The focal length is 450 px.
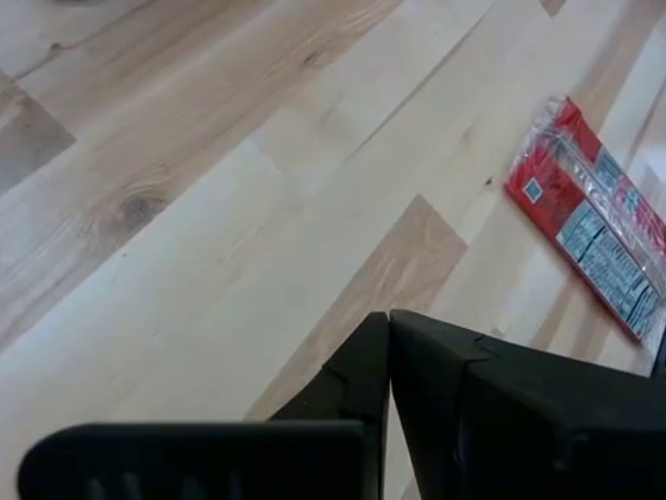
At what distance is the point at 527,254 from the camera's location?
298 mm

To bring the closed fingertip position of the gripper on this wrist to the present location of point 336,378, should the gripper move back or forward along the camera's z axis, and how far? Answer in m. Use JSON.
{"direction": "back", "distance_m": 0.038}

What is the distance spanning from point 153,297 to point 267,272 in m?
0.051

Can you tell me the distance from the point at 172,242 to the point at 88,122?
6.1cm

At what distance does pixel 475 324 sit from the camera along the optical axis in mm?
265

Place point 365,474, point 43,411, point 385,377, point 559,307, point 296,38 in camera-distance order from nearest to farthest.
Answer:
point 365,474 < point 385,377 < point 43,411 < point 296,38 < point 559,307

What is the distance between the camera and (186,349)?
19.0 cm

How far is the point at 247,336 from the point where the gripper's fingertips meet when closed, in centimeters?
10.9

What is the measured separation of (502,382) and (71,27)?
0.739ft

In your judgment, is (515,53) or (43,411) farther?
(515,53)

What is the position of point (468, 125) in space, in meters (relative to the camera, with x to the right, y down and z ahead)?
(0.090, -0.082, 0.296)

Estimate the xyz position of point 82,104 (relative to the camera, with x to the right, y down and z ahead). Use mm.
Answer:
(-106, -61, 192)

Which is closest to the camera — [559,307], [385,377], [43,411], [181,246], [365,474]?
[365,474]

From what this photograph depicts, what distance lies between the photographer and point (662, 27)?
0.458 m

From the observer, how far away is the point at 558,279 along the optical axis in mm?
306

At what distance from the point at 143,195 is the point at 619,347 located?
1.093 feet

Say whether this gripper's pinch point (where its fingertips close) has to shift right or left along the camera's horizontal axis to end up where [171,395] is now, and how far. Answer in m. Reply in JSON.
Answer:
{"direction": "left", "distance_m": 0.079}

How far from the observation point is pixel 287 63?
24.3 centimetres

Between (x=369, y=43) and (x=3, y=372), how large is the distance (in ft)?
0.805

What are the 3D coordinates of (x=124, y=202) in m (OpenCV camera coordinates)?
(-0.088, -0.020, 0.191)

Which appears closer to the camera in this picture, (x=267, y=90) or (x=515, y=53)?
(x=267, y=90)

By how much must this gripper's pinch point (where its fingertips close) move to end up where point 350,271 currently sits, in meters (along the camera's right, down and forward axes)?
(-0.004, -0.009, 0.125)

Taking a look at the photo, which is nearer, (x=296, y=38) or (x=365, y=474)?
(x=365, y=474)

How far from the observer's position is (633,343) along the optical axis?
33.0 cm

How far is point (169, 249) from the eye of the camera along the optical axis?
19.6 centimetres

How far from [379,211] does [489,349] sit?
0.184 m

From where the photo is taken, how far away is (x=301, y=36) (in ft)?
0.825
